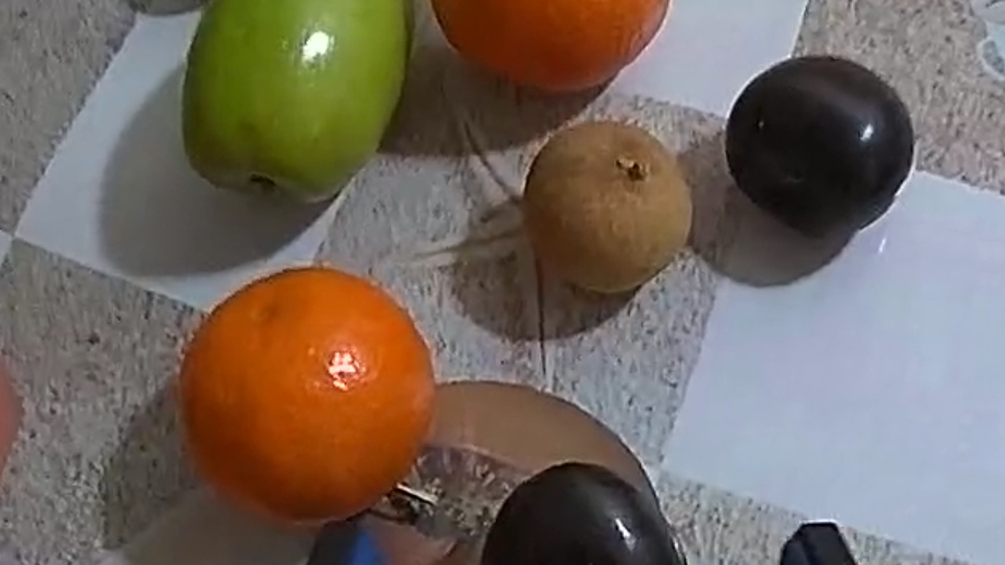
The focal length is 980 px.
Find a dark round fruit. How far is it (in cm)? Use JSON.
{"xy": [819, 131], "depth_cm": 13.8}
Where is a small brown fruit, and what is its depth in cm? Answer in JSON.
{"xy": [606, 197], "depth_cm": 13.7}
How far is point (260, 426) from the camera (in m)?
0.12
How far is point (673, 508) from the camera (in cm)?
14.1
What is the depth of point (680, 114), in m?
0.17
